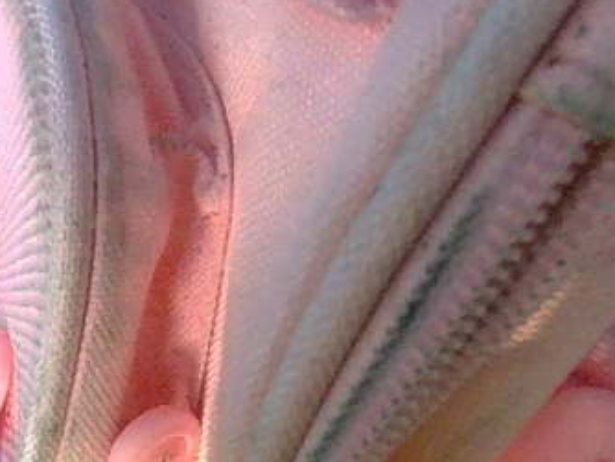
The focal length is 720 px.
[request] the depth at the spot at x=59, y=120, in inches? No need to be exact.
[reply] 4 inches
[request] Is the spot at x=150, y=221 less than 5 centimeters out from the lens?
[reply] no
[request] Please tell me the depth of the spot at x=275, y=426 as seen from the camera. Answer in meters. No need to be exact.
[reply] 0.07 meters
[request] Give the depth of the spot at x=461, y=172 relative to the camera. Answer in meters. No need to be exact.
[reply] 0.07 meters
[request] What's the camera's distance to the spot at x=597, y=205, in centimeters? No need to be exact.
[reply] 7 centimeters
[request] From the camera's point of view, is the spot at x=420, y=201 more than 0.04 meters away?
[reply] yes
